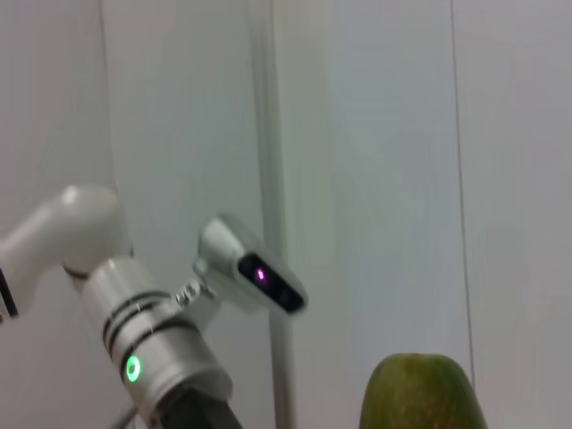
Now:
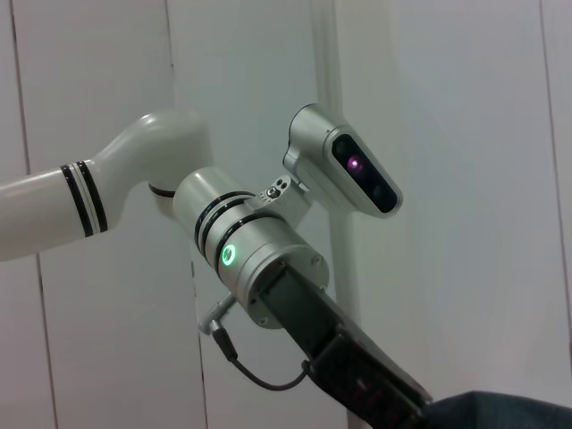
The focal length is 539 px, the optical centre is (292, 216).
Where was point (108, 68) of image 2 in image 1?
[38, 80]
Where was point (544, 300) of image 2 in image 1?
[450, 357]
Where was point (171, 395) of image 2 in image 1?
[97, 416]
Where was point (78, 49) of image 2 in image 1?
[6, 59]
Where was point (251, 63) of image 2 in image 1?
[189, 82]
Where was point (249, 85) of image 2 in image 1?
[186, 104]
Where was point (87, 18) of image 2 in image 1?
[16, 27]
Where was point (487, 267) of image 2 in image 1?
[403, 316]
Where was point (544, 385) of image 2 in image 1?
out of view
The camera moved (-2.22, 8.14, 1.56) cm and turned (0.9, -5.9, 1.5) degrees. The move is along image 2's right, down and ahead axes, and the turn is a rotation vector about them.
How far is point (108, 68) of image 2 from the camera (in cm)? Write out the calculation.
Match in image 1: (38, 80)
Lens distortion: small
Corrected for the turn = (38, 80) rotated by (-0.9, 5.9, -1.5) degrees = (101, 100)
Disparity in y = 100 − 68 = 32 px
Pixels from centre = 100 − 216 = -116 px
Depth = (focal length × move down − pixels from centre × move ahead) ÷ disparity = (539 × 8.14 − (-116) × 1.56) ÷ 32 = (4387.46 − (-180.96)) ÷ 32 = 4568.42 ÷ 32 = 142.8 cm
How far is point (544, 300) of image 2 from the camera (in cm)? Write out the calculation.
Match in image 1: (450, 357)
Lens distortion: small
Corrected for the turn = (450, 357) rotated by (-0.9, 5.9, -1.5) degrees = (517, 366)
Disparity in y = 366 − 300 = 66 px
Pixels from centre = 366 − 216 = 150 px
Depth = (focal length × move down − pixels from centre × move ahead) ÷ disparity = (539 × 8.14 − 150 × 1.56) ÷ 66 = (4387.46 − 234) ÷ 66 = 4153.46 ÷ 66 = 62.9 cm
